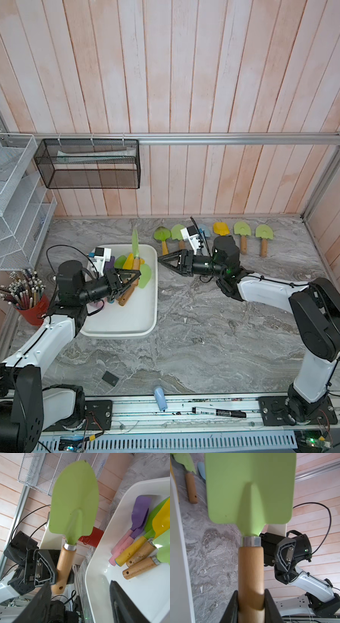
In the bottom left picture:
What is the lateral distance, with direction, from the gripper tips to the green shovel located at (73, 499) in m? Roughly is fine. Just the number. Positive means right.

-0.01

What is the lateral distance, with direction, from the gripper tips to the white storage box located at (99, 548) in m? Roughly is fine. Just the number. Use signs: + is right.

+0.06

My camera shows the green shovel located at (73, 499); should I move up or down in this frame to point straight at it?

up

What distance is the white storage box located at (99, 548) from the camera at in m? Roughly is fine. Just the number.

0.38

